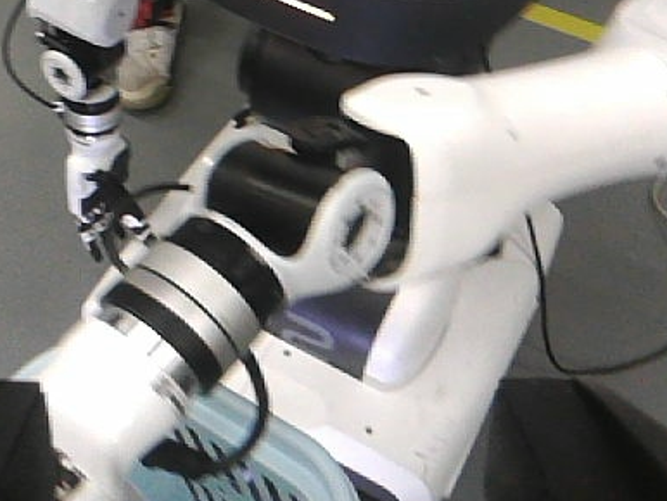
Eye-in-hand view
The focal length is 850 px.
the depth at point <609, 441>, in inches?
Answer: 4 inches
How far is point <197, 201> from me, looking through this camera, in inches?
Answer: 15 inches
Which is nearer to the camera, would you say: point <69, 356> or point <629, 441>?
Answer: point <629, 441>
What depth does the camera see point <246, 197> at, in inches?
Answer: 14 inches
Is point <113, 399> farther from the camera than point <384, 211>, or is it the other way around?
Answer: point <384, 211>
